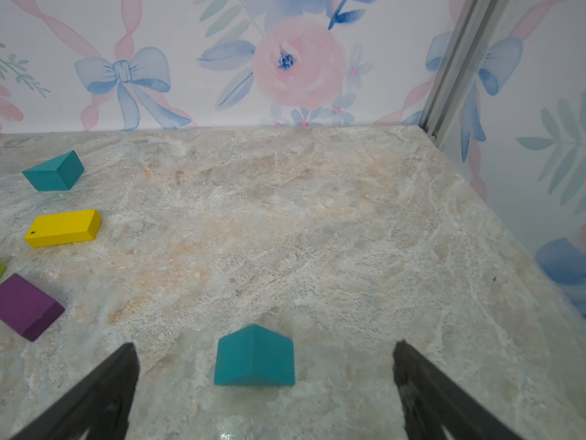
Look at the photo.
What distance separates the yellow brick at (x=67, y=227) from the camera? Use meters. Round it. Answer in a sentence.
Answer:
In camera coordinates, the yellow brick at (x=67, y=227) has a depth of 0.26 meters.
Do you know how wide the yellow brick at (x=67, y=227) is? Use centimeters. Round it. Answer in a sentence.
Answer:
The real width of the yellow brick at (x=67, y=227) is roughly 3 centimeters.
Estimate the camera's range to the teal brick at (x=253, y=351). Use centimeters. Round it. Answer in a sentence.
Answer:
The estimated depth of the teal brick at (x=253, y=351) from the camera is 17 centimeters.
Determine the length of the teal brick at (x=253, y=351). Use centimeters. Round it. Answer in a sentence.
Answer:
The real-world length of the teal brick at (x=253, y=351) comes to approximately 5 centimeters.
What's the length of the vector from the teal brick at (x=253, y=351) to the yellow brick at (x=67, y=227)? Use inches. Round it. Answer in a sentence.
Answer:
The teal brick at (x=253, y=351) and the yellow brick at (x=67, y=227) are 9 inches apart.
